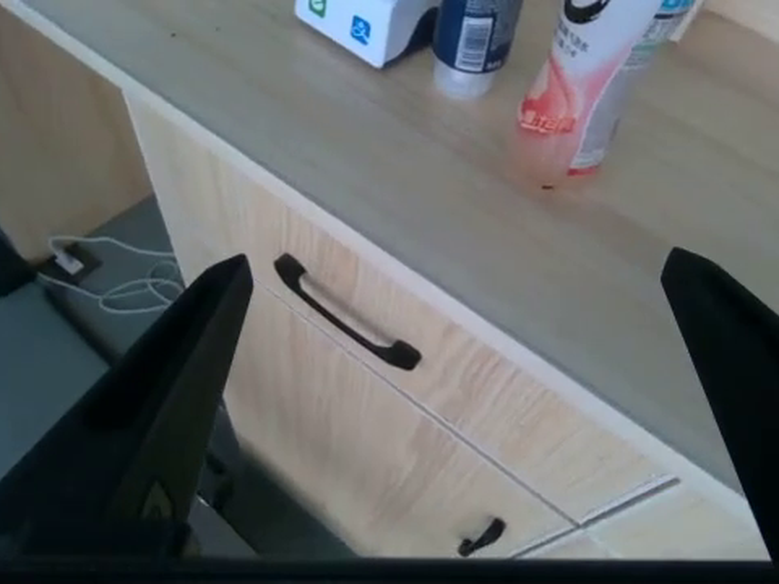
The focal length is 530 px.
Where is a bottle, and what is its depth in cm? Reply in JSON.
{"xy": [476, 30], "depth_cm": 35.5}
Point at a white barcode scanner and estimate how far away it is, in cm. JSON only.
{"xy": [382, 30], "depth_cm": 38.4}
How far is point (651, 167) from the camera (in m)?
0.398
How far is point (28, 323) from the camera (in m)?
1.240
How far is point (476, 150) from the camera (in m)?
0.381
